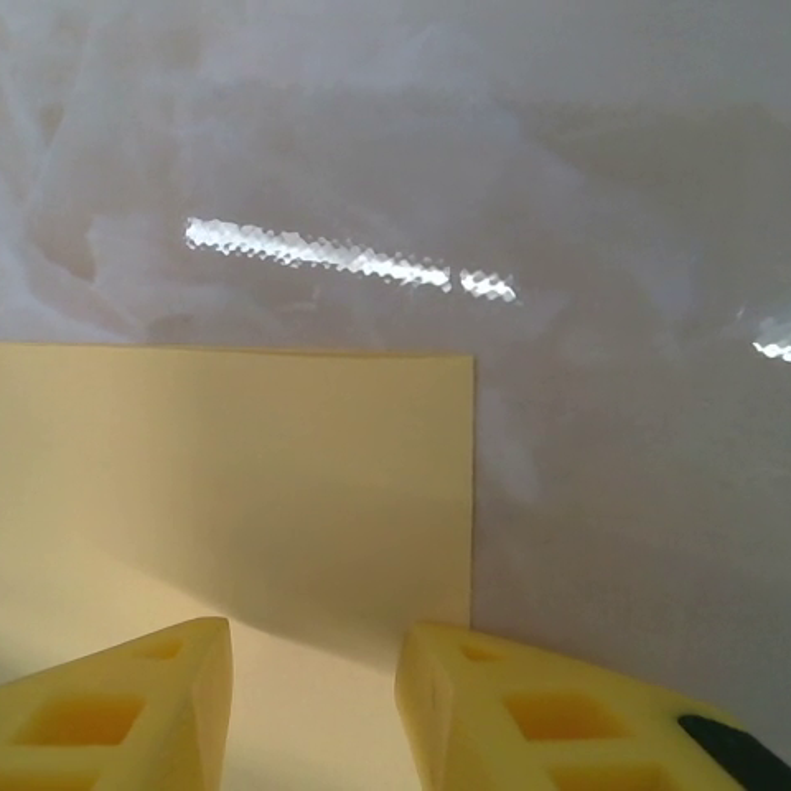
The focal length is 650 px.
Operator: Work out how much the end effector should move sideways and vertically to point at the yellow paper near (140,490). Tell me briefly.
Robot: Just 0.029m left and 0.015m up.
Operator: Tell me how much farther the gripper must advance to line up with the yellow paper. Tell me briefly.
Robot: Around 0.019m forward.
